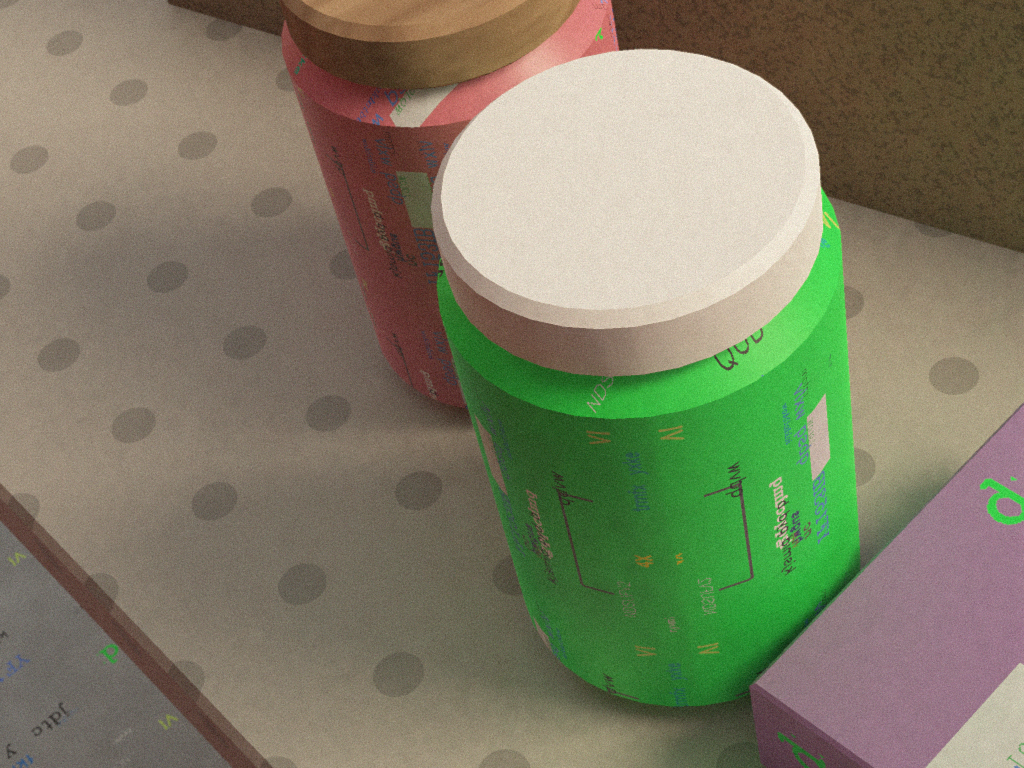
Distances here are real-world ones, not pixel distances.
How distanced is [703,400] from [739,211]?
2.9 centimetres

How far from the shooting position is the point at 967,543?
35.6 cm

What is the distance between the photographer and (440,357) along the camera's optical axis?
16.33 inches

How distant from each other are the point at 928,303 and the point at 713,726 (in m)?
0.11

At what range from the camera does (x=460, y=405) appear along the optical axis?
16.77 inches

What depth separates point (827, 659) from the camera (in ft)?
1.14

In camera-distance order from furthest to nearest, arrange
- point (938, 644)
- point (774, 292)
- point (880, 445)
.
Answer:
point (880, 445) > point (938, 644) > point (774, 292)

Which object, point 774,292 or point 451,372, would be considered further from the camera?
point 451,372

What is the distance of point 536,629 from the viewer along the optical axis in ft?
1.27

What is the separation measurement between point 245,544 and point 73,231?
113mm

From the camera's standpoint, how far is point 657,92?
0.32m

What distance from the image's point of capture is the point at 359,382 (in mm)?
444

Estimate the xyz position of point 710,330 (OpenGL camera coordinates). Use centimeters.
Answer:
(3.0, 0.8, -29.7)

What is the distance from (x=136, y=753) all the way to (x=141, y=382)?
0.94 metres

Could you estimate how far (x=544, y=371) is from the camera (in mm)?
309

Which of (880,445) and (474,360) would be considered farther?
(880,445)

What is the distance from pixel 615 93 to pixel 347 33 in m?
0.06

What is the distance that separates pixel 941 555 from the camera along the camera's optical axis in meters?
0.36

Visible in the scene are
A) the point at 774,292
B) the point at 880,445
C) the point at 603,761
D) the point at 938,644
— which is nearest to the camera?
the point at 774,292

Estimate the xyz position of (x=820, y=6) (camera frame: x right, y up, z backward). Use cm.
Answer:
(6.4, 7.8, -41.3)

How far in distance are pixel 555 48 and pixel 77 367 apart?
15.7 cm

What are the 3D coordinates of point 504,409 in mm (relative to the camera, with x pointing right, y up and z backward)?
(-1, -4, -318)
